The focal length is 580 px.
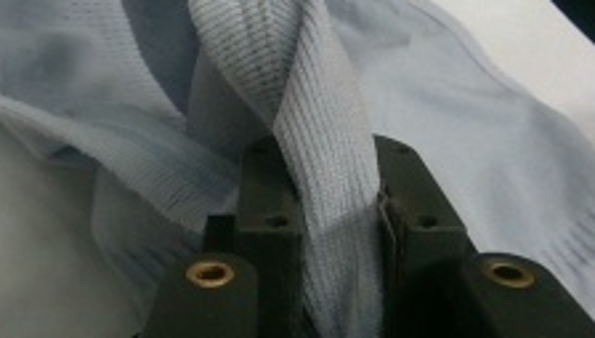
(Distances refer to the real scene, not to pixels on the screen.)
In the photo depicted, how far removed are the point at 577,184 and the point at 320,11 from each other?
0.238m

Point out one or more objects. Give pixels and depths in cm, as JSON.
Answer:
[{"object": "cloth", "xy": [306, 126], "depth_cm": 9.0}]

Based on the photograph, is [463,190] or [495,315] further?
[463,190]

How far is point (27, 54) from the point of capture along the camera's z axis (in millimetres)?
167

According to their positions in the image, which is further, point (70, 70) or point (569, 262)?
point (569, 262)

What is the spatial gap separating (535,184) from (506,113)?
3.9 centimetres

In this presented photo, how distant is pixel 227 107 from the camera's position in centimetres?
11.9

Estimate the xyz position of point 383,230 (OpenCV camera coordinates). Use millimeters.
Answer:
(13, 9, 86)

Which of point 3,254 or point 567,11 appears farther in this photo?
point 567,11

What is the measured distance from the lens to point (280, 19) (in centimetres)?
9.5

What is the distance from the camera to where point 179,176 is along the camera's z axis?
0.122 m

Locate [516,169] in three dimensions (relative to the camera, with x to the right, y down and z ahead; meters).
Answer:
(0.104, 0.000, 0.280)

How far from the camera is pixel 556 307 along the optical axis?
2.67 inches

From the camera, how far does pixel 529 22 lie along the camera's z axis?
394mm

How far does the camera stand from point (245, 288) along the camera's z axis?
0.068m

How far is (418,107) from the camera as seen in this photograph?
27.3 centimetres

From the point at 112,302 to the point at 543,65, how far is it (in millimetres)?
308

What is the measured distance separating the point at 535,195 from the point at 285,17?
0.716 ft
